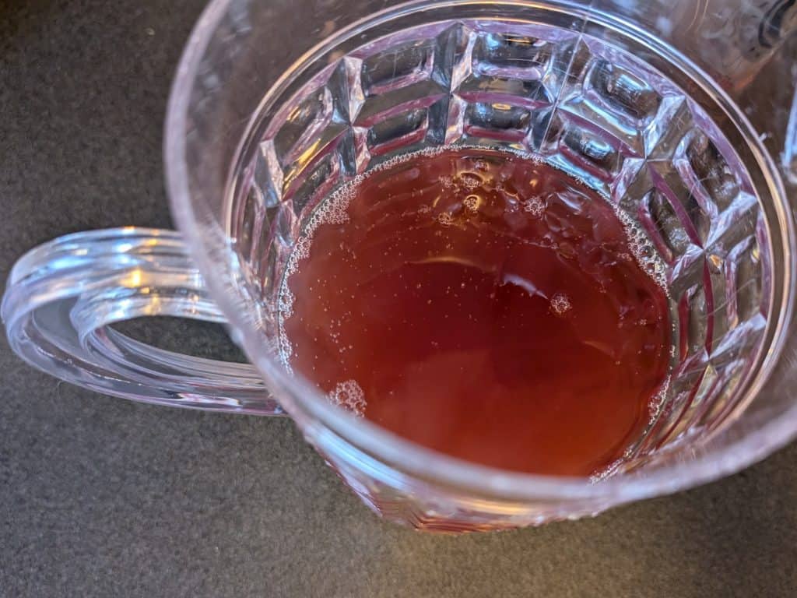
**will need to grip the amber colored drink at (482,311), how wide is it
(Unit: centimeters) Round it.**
roughly 6 centimeters

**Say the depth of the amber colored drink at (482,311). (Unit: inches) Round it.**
7 inches from the camera.

